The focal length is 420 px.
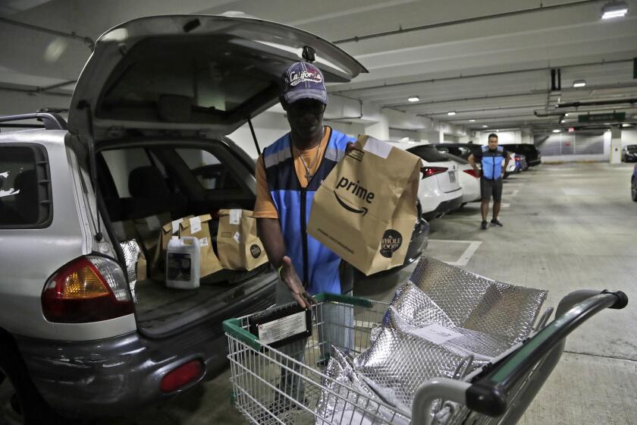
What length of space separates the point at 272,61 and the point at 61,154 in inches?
42.2

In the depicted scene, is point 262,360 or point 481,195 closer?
point 262,360

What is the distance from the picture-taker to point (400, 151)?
1.33m

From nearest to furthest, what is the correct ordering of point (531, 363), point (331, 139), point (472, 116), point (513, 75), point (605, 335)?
point (531, 363) → point (331, 139) → point (605, 335) → point (513, 75) → point (472, 116)

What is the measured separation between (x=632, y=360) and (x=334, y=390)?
8.49 feet

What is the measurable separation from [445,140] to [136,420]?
1296 inches

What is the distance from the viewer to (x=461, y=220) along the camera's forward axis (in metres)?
8.52

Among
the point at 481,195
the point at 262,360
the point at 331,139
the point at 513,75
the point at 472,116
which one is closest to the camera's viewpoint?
the point at 262,360

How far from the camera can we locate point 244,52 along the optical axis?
6.59 feet

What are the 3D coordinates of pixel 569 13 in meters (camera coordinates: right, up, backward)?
(4.18, 3.31, -7.01)

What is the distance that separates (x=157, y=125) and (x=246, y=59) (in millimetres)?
984

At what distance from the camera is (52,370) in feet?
5.42

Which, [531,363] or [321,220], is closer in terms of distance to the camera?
[531,363]

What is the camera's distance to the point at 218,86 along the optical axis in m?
2.56

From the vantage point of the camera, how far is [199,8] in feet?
19.1

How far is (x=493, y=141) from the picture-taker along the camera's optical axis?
24.9ft

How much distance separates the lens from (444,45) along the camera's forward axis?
8.97m

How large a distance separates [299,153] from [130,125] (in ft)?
4.76

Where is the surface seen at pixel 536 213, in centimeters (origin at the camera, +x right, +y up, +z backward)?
(463, -2, -894)

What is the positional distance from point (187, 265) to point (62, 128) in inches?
45.8

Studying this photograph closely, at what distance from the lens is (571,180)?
17.3 m

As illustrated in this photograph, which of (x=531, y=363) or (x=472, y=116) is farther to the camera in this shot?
(x=472, y=116)

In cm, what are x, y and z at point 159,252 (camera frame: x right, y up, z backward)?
(-125, -31, -331)
